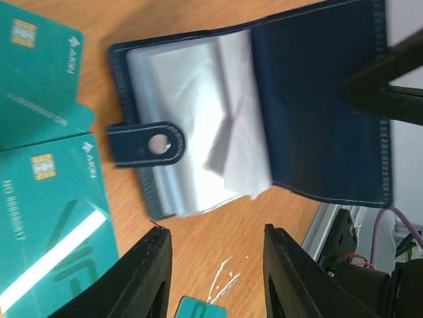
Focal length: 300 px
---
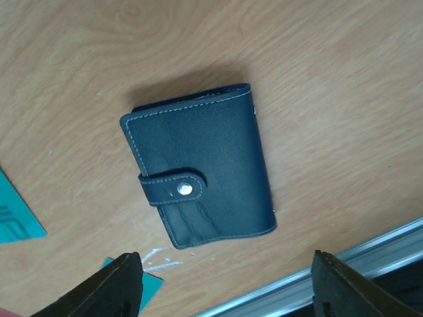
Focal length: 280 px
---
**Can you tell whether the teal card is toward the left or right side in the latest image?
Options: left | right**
left

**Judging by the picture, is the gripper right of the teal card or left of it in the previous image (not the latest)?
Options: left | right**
right

